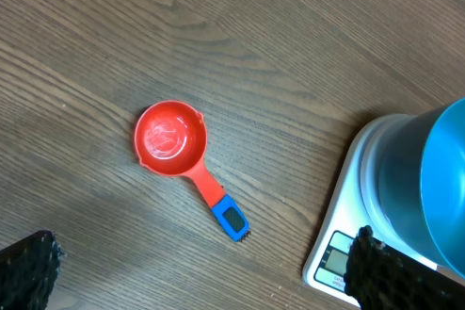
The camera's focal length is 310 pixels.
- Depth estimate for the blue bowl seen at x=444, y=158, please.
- about 33.2cm
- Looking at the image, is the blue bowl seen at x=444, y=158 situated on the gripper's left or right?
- right
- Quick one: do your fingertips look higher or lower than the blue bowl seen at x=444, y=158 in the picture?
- lower
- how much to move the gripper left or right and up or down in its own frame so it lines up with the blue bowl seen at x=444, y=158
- right 26.0cm / down 9.2cm
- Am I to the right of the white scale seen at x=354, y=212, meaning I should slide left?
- no
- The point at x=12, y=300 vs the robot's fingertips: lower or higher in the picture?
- lower
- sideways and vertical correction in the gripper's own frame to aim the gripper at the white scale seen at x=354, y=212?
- right 15.2cm / down 13.4cm
